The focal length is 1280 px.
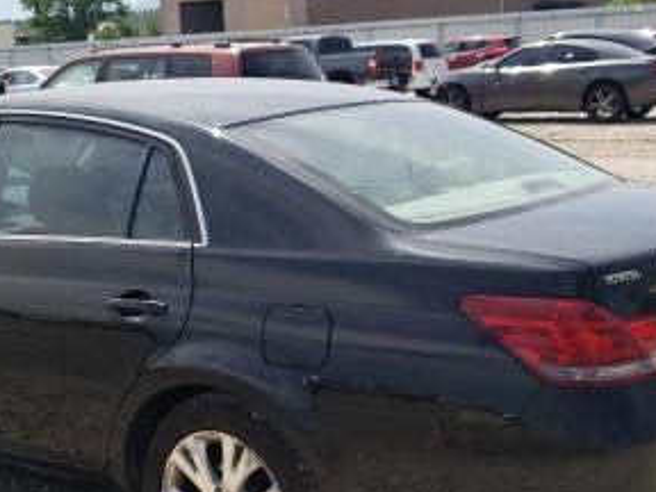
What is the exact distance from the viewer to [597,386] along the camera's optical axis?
3.27 m

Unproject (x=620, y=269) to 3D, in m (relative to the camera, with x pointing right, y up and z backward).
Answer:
(0.76, -0.06, -3.39)

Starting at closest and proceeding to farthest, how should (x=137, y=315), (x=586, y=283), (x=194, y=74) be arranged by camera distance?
(x=586, y=283) → (x=137, y=315) → (x=194, y=74)

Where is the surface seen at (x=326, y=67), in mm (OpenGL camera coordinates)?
(-39, 3896, -28603)

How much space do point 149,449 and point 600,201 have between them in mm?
1639

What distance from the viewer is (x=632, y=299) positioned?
3.38 metres

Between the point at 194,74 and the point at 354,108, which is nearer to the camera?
the point at 354,108

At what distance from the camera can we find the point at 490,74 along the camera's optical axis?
2456 centimetres

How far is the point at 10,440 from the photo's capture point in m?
4.47

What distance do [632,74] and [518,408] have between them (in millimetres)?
20022

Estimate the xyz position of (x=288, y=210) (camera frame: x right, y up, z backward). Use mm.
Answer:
(-118, 103, -3803)

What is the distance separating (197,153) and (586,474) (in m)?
1.60

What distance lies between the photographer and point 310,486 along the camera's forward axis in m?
3.65

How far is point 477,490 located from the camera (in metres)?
3.39

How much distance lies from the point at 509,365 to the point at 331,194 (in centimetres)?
82

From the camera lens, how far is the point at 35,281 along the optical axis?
4.32m

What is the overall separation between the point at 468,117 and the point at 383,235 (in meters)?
1.47

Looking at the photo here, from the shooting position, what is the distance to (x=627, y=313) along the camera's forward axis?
3.36 m

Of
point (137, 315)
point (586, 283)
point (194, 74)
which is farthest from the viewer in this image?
point (194, 74)

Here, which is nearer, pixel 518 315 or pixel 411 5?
pixel 518 315

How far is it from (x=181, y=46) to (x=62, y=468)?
414 inches

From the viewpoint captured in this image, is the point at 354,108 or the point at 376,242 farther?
the point at 354,108

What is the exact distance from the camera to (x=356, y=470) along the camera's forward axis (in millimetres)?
3528
